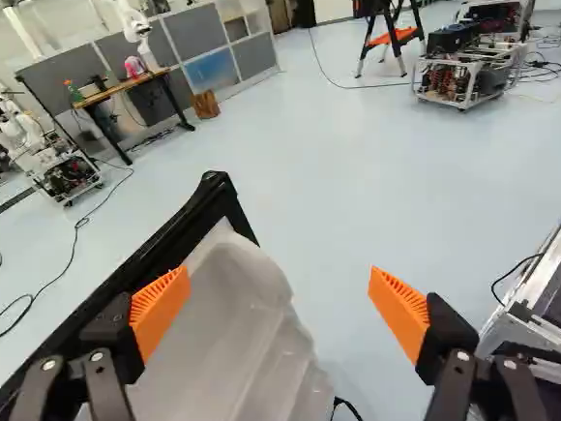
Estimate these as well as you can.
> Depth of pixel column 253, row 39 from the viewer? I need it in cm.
Close to 386.5 cm.
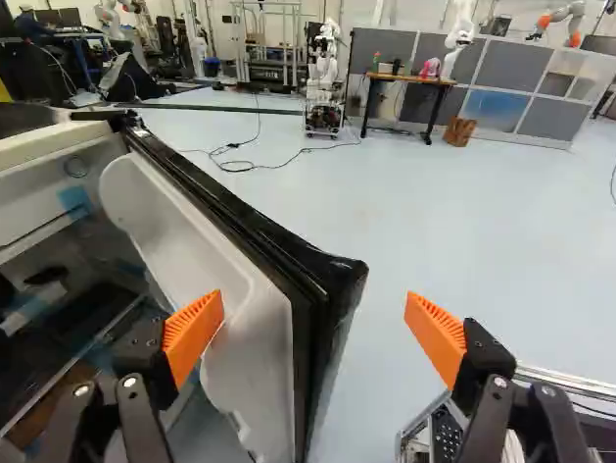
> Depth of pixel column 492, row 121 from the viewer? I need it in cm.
Close to 334.1 cm.
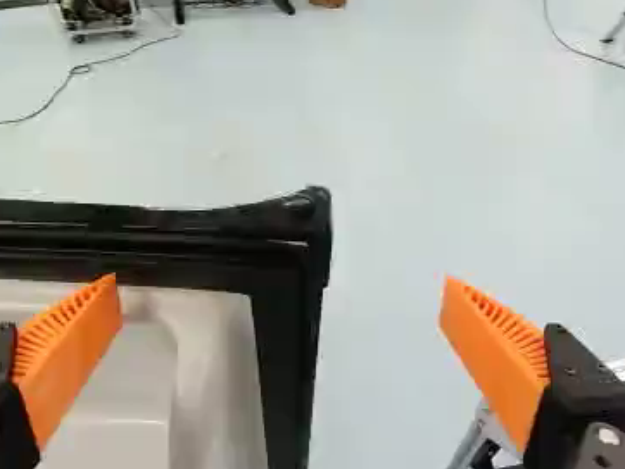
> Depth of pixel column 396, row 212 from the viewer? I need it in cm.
Close to 147.5 cm.
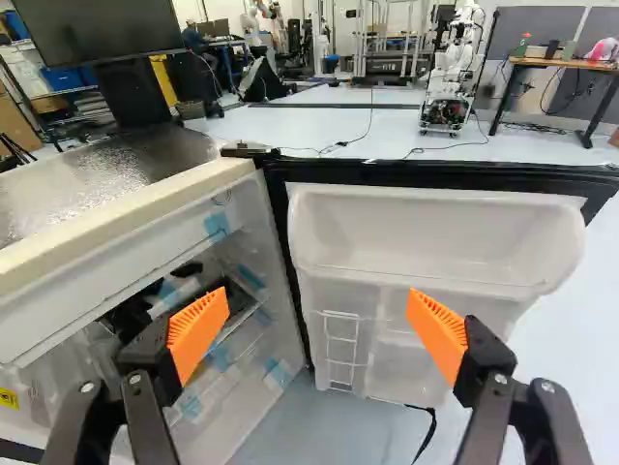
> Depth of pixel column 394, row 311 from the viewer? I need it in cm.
Close to 42.4 cm.
